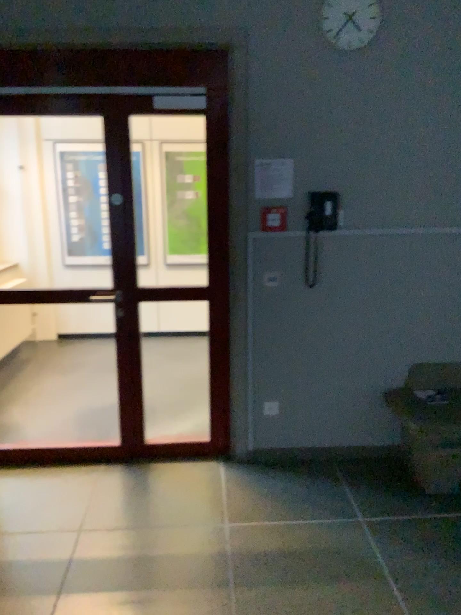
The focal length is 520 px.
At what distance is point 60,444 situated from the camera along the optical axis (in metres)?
3.21

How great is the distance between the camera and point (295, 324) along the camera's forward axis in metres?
3.08

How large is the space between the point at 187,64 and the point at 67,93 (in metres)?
0.66

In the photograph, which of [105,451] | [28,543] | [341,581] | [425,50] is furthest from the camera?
[105,451]

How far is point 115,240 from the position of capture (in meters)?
2.99

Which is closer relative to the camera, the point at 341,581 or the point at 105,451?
the point at 341,581

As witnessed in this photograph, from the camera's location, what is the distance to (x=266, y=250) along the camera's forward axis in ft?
9.79

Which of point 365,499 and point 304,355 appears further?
point 304,355

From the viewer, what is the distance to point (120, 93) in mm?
2773

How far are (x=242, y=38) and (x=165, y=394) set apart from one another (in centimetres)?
271

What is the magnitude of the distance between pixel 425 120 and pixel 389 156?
0.88 ft

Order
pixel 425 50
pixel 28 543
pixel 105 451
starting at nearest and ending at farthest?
1. pixel 28 543
2. pixel 425 50
3. pixel 105 451

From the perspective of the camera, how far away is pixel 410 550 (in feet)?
7.87

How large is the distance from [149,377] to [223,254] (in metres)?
2.03

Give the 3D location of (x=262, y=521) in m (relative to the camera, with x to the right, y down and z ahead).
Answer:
(0.16, 1.11, 2.61)

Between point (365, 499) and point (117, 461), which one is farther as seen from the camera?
point (117, 461)

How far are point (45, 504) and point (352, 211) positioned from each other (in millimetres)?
2330

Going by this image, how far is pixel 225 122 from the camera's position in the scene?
2.86 meters

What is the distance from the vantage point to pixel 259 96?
279cm

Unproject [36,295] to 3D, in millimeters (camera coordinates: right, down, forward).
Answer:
(-1158, -31, 3096)

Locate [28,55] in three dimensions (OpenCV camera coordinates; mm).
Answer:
(-1065, -1302, 2744)

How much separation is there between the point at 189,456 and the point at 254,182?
1.71 metres

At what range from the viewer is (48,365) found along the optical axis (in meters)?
4.87
